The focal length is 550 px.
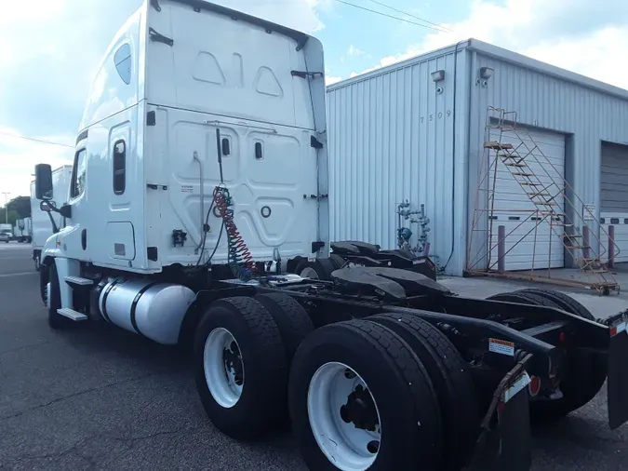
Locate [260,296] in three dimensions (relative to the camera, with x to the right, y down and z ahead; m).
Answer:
(-0.45, 0.51, 4.60)

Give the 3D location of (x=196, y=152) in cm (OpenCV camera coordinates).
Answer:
(-128, -91, 604)

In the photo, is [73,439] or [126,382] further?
[126,382]

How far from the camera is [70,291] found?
7.67 metres

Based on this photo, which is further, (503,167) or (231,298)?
(503,167)

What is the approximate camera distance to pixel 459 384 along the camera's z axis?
3000 mm

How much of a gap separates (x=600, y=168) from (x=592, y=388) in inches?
585

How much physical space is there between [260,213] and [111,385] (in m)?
2.45

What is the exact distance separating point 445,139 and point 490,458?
10961 millimetres

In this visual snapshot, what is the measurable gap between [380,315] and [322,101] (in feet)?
13.3

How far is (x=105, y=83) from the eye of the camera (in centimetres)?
666

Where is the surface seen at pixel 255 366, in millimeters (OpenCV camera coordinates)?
(-420, 937, 3969)

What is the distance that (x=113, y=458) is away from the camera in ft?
12.9

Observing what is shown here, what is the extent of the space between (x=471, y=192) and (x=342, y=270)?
8964mm

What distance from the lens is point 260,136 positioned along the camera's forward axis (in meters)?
6.54

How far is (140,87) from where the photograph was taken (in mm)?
5723

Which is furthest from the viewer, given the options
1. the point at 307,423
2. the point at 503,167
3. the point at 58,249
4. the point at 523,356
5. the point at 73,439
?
the point at 503,167

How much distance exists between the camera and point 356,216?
15.5 metres

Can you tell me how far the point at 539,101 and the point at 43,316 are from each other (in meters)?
12.7

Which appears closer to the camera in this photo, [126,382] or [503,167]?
[126,382]

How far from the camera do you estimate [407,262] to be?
336 inches

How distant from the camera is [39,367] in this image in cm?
635

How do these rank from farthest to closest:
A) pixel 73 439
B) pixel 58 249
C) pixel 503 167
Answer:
pixel 503 167
pixel 58 249
pixel 73 439
